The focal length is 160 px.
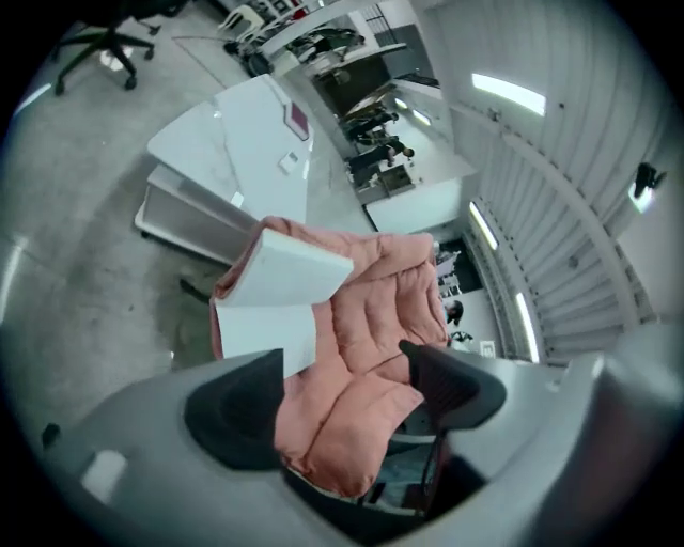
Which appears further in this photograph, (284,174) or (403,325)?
(403,325)

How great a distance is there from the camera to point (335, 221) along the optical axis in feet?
6.529

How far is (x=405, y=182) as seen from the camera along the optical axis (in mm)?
3001

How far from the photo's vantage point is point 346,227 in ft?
7.529

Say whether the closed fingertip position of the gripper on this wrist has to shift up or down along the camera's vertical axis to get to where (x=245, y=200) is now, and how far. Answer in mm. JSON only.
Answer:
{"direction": "up", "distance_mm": 236}

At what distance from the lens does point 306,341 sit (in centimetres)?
41.1

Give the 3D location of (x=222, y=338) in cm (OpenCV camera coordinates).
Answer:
(-21.4, 11.3, 22.5)

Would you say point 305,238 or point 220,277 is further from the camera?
point 220,277

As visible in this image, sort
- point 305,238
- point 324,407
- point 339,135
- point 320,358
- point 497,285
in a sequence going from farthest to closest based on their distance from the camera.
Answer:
point 497,285 → point 339,135 → point 320,358 → point 324,407 → point 305,238

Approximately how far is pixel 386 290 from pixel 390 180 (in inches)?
129.89

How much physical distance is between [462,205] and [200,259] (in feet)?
14.728

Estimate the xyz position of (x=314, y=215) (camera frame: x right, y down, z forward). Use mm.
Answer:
(-350, -591, 1614)

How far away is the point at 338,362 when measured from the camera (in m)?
0.521

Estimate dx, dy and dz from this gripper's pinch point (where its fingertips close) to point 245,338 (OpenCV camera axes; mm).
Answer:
(-202, 71, 153)

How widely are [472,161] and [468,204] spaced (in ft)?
3.321

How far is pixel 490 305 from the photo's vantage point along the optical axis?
334.6 cm

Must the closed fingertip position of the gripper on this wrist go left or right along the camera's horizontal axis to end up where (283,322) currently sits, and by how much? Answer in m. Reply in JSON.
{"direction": "left", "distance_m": 0.158}

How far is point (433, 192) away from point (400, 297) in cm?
327.8

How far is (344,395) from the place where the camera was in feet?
1.465

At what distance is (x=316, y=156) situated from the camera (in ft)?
6.485

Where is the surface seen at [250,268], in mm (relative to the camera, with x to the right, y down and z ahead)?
(-132, -5, 200)

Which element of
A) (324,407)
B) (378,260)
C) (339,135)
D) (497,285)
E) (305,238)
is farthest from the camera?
(497,285)

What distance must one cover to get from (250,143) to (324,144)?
2591 millimetres

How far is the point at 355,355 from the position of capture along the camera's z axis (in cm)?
58.0

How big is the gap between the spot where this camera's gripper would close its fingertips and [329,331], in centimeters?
47.8

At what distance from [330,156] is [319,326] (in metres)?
2.897

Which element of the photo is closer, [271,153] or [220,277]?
[271,153]
